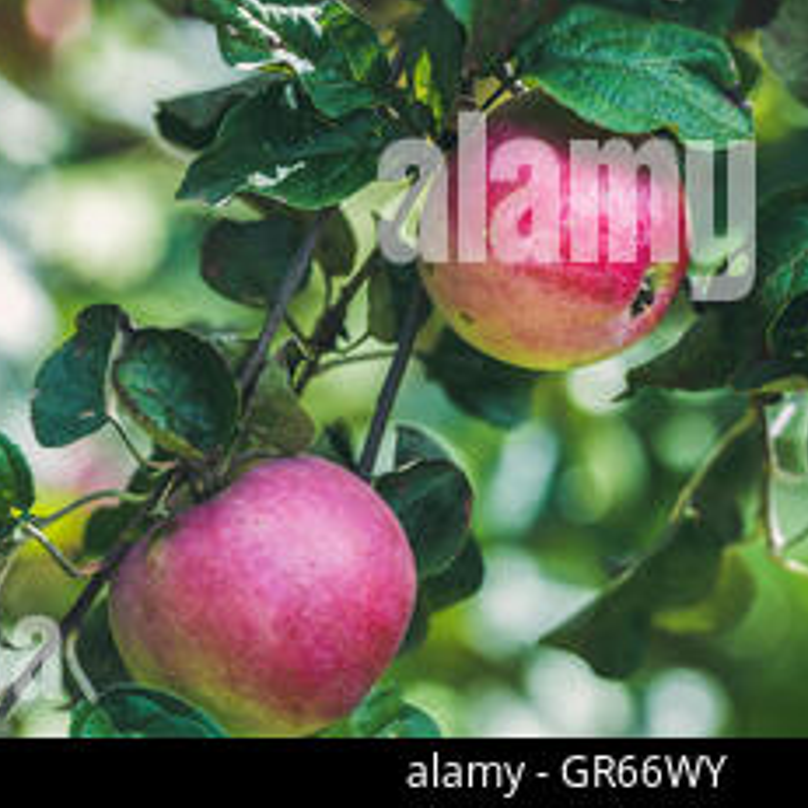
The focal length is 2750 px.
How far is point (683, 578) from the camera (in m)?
0.730
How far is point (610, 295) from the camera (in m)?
0.624
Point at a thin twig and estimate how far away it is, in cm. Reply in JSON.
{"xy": [82, 606], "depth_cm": 62.1}
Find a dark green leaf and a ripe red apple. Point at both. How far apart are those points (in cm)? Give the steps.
Dark green leaf: at (669, 561), depth ≈ 72.7 cm
Ripe red apple: at (271, 599), depth ≈ 59.6 cm
Offset across the image ≈ 9.2 cm
Depth offset = 72.7 - 59.6 = 13.1 cm
Distance = sqrt(offset across the image^2 + depth offset^2) = sqrt(9.2^2 + 13.1^2) = 16.0 cm
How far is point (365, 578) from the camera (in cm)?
60.3
